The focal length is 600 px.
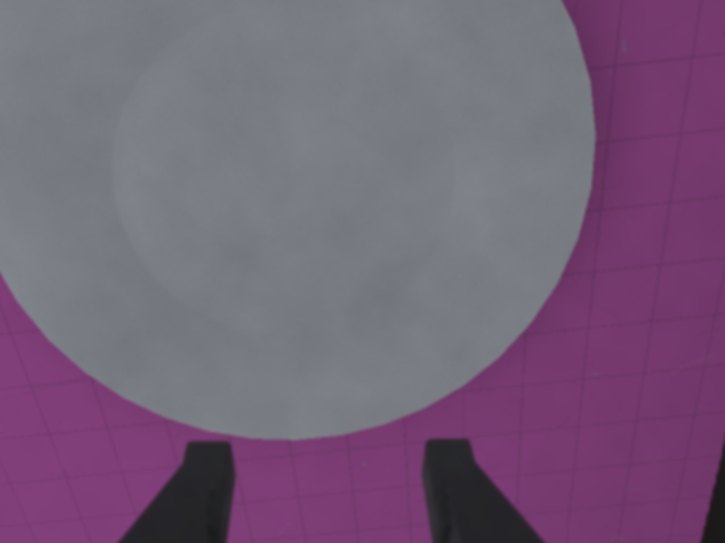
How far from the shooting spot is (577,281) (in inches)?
11.26

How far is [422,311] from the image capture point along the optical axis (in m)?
0.28

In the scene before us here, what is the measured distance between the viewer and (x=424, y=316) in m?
0.28

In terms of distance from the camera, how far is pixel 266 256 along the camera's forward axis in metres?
0.26

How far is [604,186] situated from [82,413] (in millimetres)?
269

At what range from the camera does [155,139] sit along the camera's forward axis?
0.23 m

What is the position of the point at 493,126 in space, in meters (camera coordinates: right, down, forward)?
(0.051, -0.057, 0.241)

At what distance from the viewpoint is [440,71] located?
232mm

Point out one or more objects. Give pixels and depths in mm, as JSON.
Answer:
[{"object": "plate", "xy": [279, 144], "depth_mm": 241}]

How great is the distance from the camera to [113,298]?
0.843 feet

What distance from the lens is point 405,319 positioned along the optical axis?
0.28 m

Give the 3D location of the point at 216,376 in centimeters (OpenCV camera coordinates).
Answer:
(-6.8, 4.9, 27.8)
